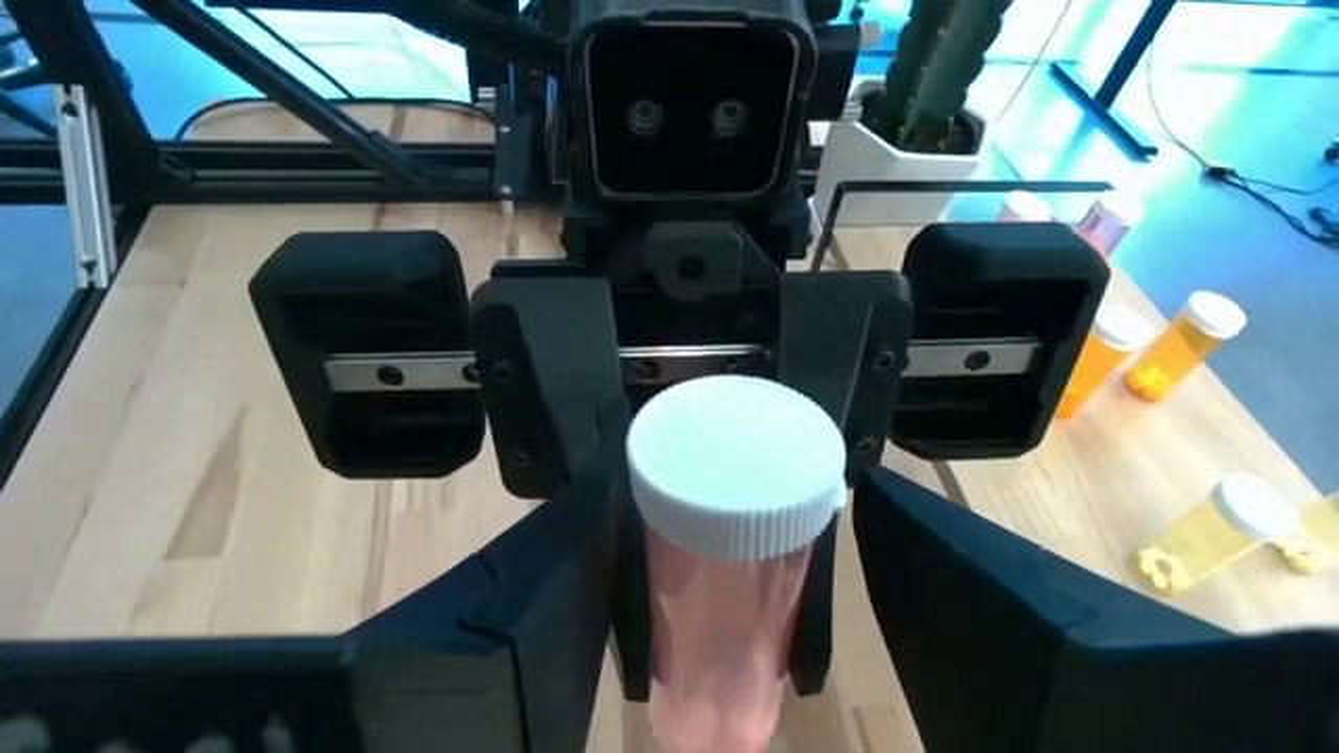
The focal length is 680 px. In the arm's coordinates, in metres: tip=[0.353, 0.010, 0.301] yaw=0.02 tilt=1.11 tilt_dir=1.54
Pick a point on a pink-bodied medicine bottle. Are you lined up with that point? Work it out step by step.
Pink-bodied medicine bottle: pixel (737, 448)
Going straight down, the gripper lands at: (748, 492)
Error right in the image ~ -0.006 m
Error up in the image ~ -0.008 m (as if seen from straight overhead; perspective puts the point's pixel above the landing spot)
Image right, in the arm's axes = (cos(yaw), sin(yaw)) = (cos(0.02), sin(0.02)) = (1.000, 0.020)
Image up, in the arm's axes = (-sin(yaw), cos(yaw)) = (-0.020, 1.000)
Move = error right * image right + error up * image up = -0.006 * (1.000, 0.020) + (-0.008) * (-0.020, 1.000) = (-0.006, -0.008) m
New position = tip + move = (0.353, 0.010) + (-0.006, -0.008) = (0.347, 0.002) m
Distance to move = sqrt((-0.006)**2 + (-0.008)**2) = 0.010 m
Lined up (within 0.02 m)? 0.010 < 0.02, so yes
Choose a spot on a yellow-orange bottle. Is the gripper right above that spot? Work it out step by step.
Yellow-orange bottle: pixel (1206, 325)
Going straight down, the gripper lands at: (748, 492)
Error right in the image ~ 0.264 m
Error up in the image ~ 0.190 m
Image right, in the arm's axes = (cos(yaw), sin(yaw)) = (cos(0.02), sin(0.02)) = (1.000, 0.020)
Image up, in the arm's axes = (-sin(yaw), cos(yaw)) = (-0.020, 1.000)
Move = error right * image right + error up * image up = 0.264 * (1.000, 0.020) + 0.190 * (-0.020, 1.000) = (0.260, 0.195) m
New position = tip + move = (0.353, 0.010) + (0.260, 0.195) = (0.613, 0.205) m
Distance to move = sqrt(0.260**2 + 0.195**2) = 0.325 m
Lined up (within 0.02 m)? 0.325 >= 0.02, so no
